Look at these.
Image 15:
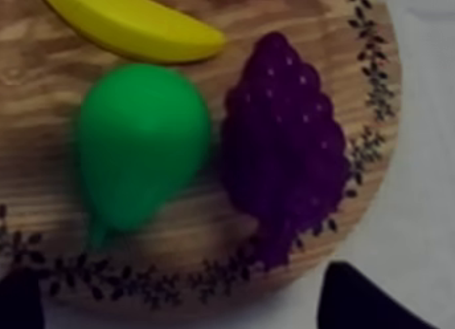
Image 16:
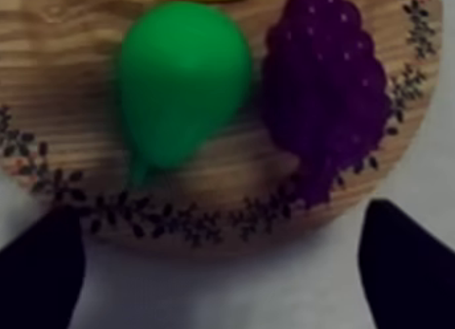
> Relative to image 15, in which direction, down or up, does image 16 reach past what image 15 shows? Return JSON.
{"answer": "down"}
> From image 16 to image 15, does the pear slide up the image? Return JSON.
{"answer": "no"}
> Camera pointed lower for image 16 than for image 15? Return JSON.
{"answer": "yes"}
